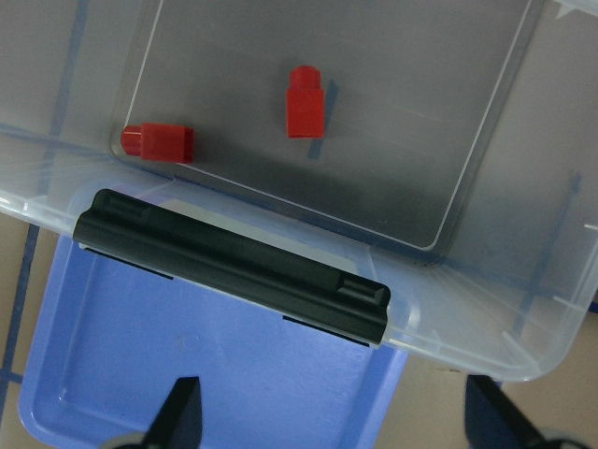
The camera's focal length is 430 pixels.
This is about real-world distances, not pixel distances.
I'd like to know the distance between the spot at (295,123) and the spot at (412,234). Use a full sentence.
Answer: Measured point to point, the spot at (295,123) and the spot at (412,234) are 153 mm apart.
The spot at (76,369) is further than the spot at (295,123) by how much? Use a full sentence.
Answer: Along the depth axis, the spot at (76,369) lies beyond the spot at (295,123) by 72 mm.
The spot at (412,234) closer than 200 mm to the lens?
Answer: No
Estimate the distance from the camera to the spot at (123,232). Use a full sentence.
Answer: In camera coordinates, the spot at (123,232) has a depth of 240 mm.
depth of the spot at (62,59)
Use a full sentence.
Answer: Measured from the camera, the spot at (62,59) is 393 mm away.
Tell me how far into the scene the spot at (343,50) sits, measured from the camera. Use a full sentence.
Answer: The range from the camera to the spot at (343,50) is 388 mm.
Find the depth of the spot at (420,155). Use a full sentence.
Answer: In camera coordinates, the spot at (420,155) has a depth of 400 mm.
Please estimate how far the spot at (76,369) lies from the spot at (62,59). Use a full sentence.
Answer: The direct distance between the spot at (76,369) and the spot at (62,59) works out to 299 mm.
